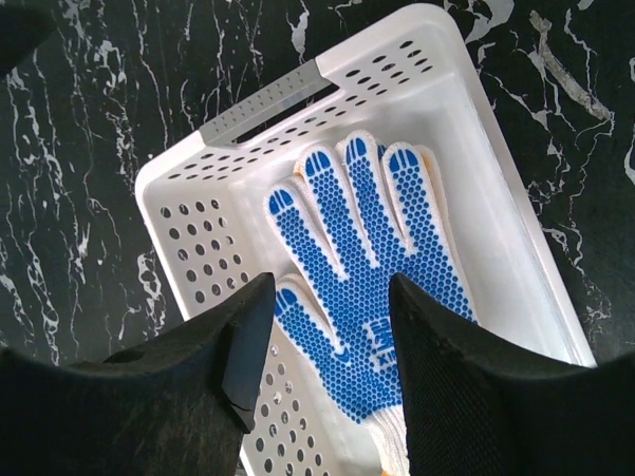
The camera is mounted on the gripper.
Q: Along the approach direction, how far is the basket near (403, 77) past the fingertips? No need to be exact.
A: Approximately 6 inches
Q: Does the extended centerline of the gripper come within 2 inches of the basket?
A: Yes
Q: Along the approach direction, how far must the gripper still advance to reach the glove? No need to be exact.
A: Approximately 3 inches
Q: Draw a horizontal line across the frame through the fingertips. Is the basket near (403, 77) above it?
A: Yes
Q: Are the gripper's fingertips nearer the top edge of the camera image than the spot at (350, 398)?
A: Yes
